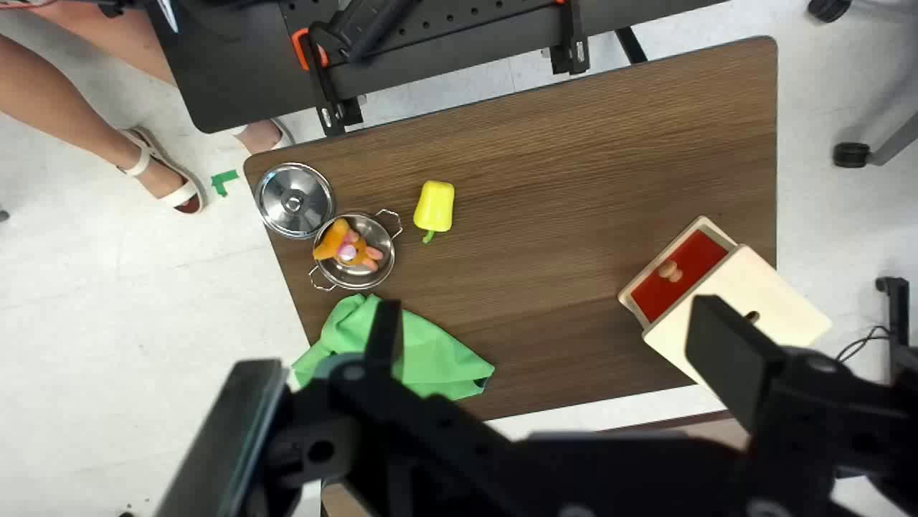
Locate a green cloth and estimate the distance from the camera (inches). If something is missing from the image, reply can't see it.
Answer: 437,359, 27.8 in
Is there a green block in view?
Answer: No.
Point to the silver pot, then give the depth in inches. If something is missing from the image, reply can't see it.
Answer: 380,237, 26.0 in
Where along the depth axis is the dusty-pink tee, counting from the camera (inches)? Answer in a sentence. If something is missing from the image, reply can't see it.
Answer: can't see it
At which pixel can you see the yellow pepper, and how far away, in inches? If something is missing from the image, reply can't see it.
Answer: 435,205, 23.5 in
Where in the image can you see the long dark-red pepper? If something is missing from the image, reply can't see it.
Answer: can't see it
